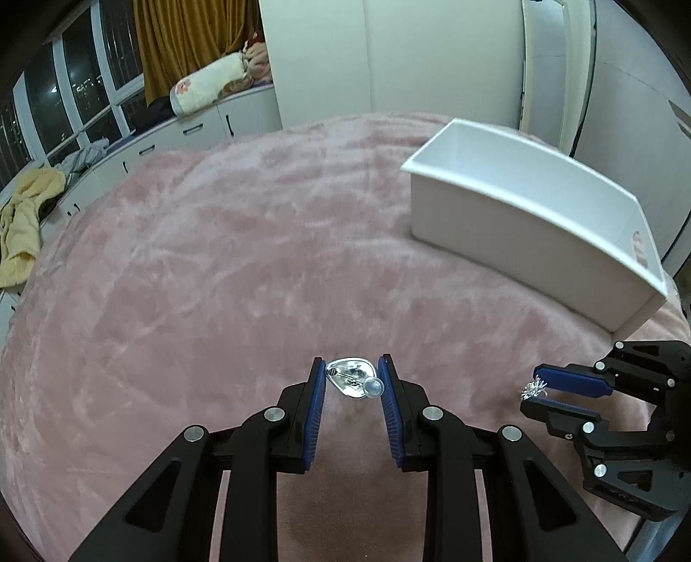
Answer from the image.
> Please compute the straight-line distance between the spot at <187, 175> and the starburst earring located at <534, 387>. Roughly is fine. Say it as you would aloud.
sixty-three centimetres
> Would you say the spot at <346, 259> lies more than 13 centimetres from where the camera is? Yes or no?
yes
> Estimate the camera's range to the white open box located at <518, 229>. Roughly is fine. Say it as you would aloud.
twenty centimetres
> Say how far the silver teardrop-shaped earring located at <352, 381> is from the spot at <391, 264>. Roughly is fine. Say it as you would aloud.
seventeen centimetres
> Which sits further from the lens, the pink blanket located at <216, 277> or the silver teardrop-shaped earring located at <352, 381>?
the pink blanket
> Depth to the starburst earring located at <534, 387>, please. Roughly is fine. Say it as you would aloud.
thirteen centimetres
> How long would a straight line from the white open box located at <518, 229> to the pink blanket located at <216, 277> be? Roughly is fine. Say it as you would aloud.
thirty-one centimetres
